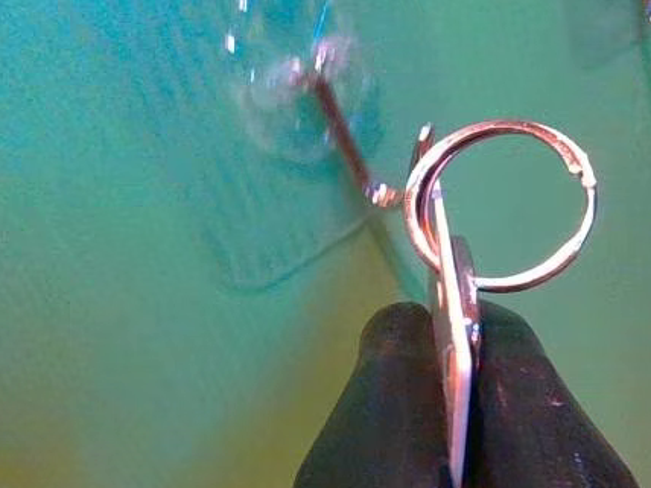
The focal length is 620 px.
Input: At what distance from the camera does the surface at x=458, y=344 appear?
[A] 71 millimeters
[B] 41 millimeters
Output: [A]
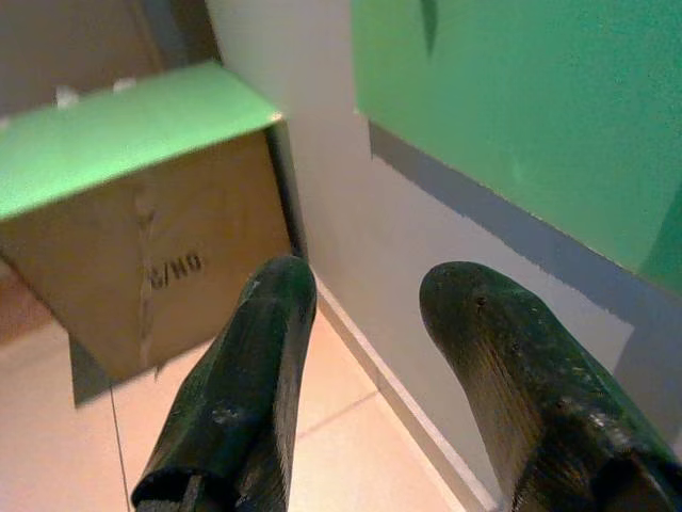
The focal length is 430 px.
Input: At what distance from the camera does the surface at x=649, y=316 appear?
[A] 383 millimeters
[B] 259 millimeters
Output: [B]
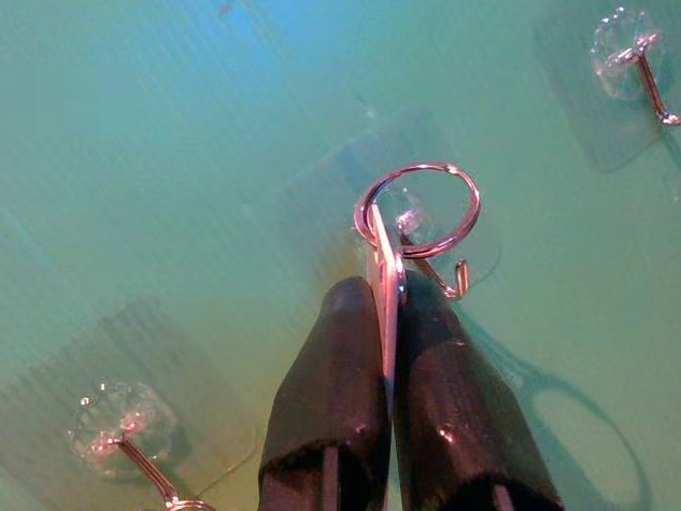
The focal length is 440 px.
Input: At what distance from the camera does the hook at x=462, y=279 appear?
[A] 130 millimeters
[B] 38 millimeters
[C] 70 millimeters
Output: [A]
